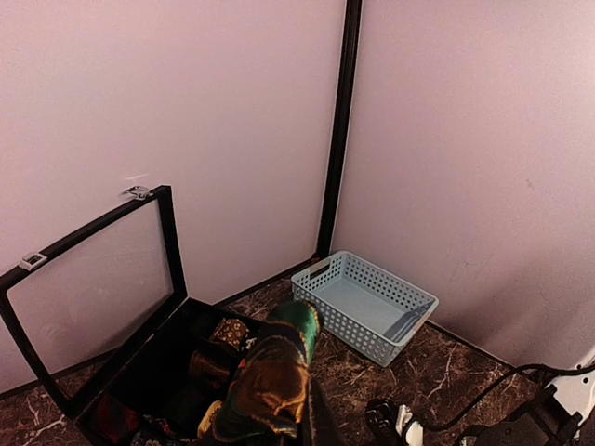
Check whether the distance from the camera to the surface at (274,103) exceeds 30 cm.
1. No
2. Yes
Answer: 2. Yes
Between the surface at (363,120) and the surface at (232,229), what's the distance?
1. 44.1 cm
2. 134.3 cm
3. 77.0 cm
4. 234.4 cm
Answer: 1. 44.1 cm
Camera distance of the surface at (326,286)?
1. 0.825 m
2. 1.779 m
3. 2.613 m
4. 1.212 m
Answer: 1. 0.825 m
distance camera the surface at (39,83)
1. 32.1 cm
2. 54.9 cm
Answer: 1. 32.1 cm
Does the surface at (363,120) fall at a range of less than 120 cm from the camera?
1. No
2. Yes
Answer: 2. Yes
